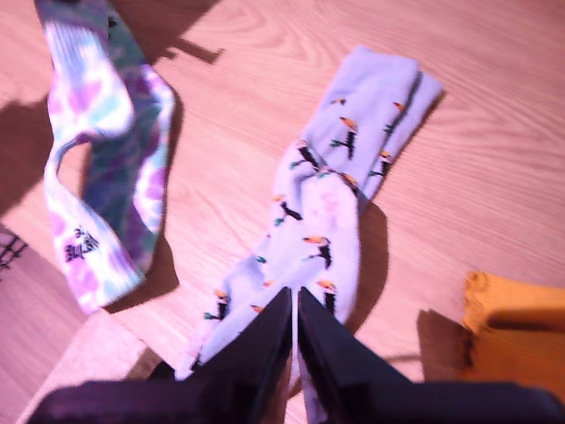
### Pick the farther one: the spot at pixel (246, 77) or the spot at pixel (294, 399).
spot at pixel (246, 77)

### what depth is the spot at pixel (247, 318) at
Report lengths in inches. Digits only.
9.8

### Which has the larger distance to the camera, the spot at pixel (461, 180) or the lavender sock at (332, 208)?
spot at pixel (461, 180)

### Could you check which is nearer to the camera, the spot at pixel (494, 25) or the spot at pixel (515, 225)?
spot at pixel (515, 225)

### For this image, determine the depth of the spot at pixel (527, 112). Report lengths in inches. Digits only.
11.9

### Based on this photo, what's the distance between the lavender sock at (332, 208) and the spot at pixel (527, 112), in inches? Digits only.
6.9

